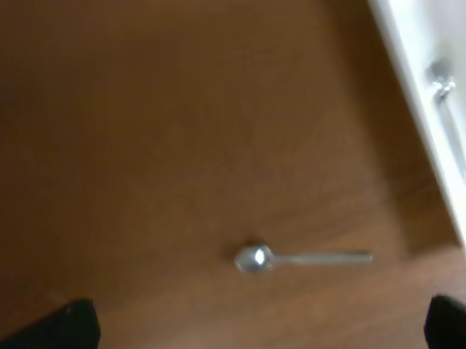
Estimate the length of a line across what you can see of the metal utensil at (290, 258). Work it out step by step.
True span: about 13.8 cm
Endpoints: (235, 258), (371, 258)
Span in pixels = 371 - 235 = 136 px
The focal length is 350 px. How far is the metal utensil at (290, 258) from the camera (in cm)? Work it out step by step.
Distance = focal length * true span / span in pixels = 350 * 13.8 / 136 = 35.5 cm
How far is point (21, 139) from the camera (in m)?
0.354
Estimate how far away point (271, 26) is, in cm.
35.0
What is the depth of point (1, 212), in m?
0.355
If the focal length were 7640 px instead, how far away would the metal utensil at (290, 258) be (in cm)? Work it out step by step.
Distance = focal length * true span / span in pixels = 7640 * 13.8 / 136 = 775.2 cm
